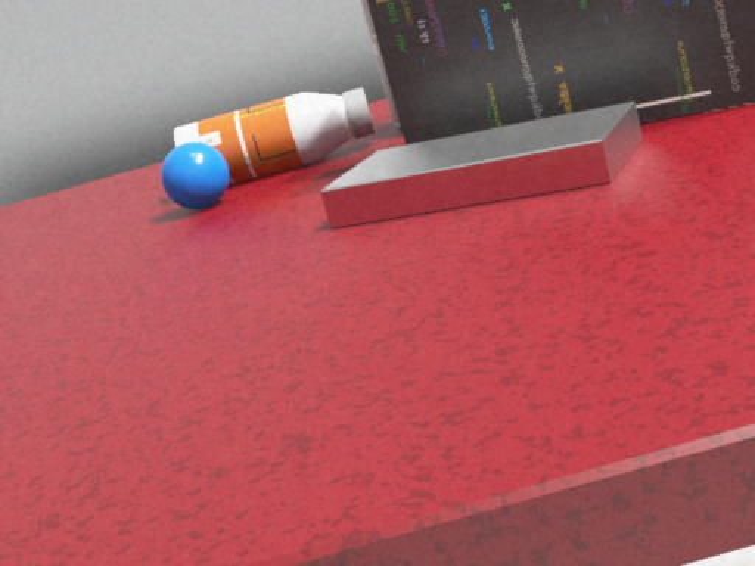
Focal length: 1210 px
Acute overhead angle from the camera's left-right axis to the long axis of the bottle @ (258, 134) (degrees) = 2
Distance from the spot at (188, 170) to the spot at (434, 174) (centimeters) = 20
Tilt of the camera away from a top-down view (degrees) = 74
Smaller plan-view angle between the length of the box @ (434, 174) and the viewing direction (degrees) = 63
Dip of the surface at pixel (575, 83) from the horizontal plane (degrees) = 90
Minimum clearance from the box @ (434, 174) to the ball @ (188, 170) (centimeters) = 12
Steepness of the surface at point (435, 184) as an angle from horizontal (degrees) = 90
